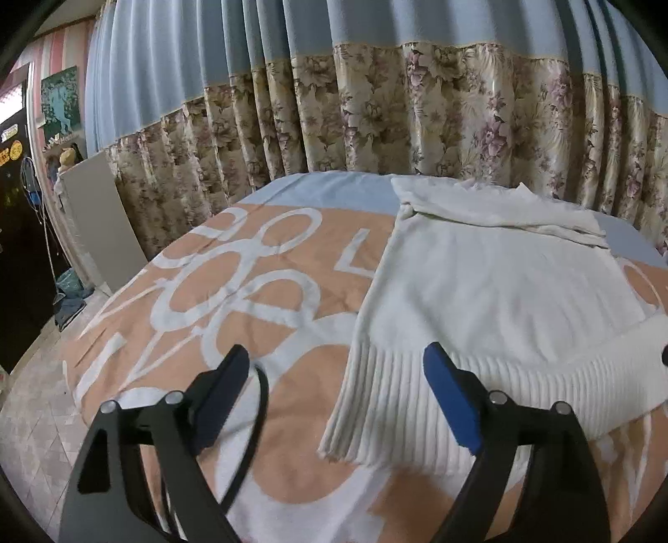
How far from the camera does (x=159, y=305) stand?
26.5 cm

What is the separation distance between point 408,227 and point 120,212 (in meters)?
1.497

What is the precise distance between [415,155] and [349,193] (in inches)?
14.89

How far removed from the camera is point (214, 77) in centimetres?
71.3

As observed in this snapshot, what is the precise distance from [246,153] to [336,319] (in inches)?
34.43

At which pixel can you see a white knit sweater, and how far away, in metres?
(492, 293), 0.217 metres

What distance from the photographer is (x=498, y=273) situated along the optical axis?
9.45 inches

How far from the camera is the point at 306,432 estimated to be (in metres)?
0.143

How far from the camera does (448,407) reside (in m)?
0.082

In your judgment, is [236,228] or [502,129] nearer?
[236,228]

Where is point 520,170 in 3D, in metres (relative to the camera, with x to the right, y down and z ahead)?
(0.582, -0.325, 0.601)

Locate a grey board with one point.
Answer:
(100, 217)

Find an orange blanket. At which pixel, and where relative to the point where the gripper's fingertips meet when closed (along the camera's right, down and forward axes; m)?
(234,293), offset (-0.114, -0.014, 0.145)

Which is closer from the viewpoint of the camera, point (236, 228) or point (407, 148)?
point (236, 228)

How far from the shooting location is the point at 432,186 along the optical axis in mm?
463

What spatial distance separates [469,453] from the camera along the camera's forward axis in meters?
0.109

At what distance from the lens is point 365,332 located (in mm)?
199

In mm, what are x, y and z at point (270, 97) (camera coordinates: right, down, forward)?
(-221, -608, 716)

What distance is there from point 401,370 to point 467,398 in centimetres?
10.0
